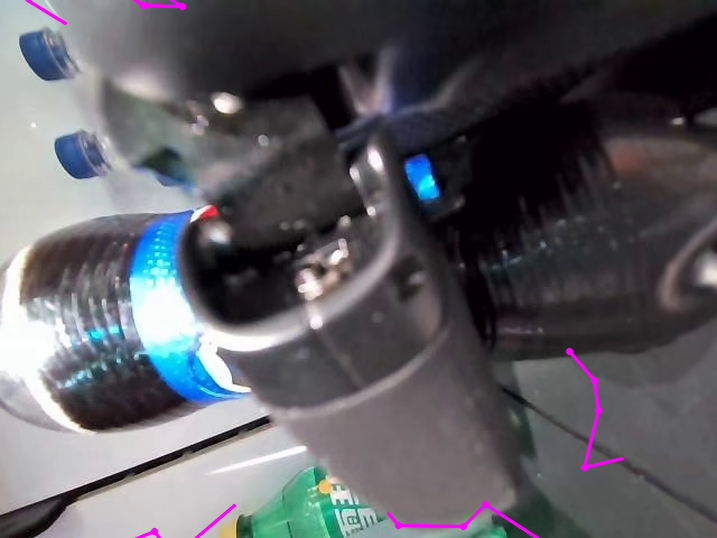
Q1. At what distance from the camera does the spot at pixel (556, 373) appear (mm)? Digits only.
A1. 295

